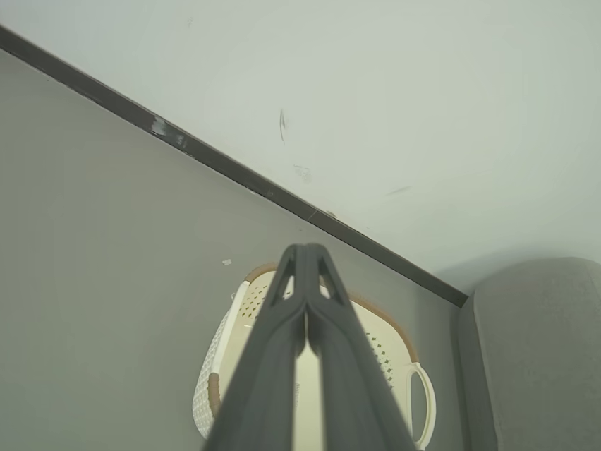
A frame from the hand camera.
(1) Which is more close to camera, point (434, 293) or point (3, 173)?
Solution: Point (3, 173).
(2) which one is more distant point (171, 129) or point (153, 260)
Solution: Point (171, 129).
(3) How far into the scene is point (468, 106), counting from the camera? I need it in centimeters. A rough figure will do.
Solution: 52 cm.
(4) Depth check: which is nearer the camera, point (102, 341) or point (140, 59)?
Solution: Point (102, 341).
